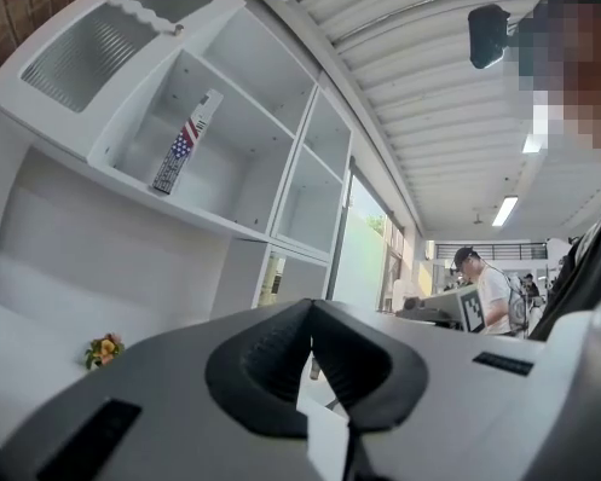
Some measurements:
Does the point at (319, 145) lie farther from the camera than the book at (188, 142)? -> Yes
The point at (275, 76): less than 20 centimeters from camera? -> No
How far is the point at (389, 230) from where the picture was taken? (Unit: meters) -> 3.255 meters
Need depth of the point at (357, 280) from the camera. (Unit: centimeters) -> 227.1 centimeters
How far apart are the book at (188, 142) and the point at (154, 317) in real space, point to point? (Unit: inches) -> 22.2 inches
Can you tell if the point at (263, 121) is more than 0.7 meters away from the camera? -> No
